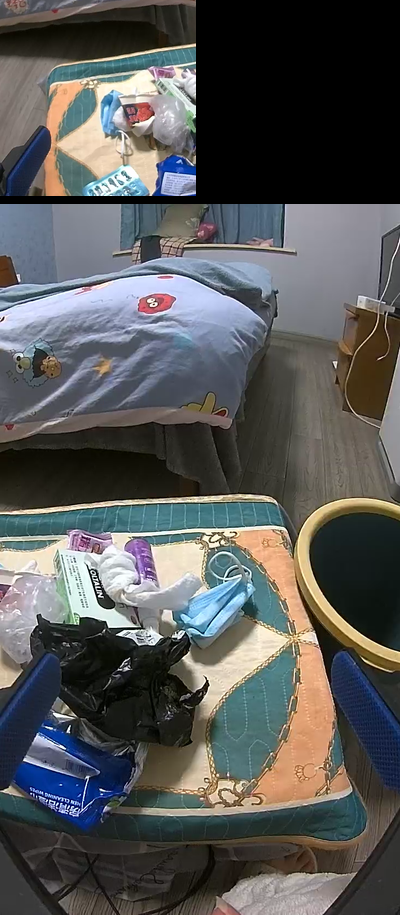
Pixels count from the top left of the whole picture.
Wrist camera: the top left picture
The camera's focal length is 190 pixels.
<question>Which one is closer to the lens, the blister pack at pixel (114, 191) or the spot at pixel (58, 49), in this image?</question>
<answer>The blister pack at pixel (114, 191)</answer>
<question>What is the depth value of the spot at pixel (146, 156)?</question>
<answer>32.1 cm</answer>
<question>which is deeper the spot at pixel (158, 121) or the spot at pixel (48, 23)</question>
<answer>The spot at pixel (48, 23)</answer>
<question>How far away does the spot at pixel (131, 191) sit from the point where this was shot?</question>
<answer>27.9 cm</answer>
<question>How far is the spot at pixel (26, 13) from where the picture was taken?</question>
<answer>77.9 cm</answer>
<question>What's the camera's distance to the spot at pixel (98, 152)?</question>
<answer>34.2 cm</answer>
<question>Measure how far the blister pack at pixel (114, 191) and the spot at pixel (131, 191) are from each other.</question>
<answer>2.8 cm</answer>
